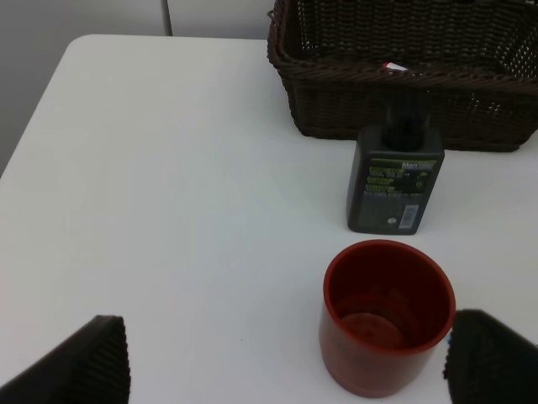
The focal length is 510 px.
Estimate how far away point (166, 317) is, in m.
0.415
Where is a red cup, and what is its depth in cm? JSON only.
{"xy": [389, 309], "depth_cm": 40.4}
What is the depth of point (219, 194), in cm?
50.2
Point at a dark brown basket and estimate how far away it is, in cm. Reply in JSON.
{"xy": [467, 52], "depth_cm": 62.5}
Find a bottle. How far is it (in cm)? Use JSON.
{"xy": [398, 155], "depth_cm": 39.7}
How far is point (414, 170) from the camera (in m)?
0.407
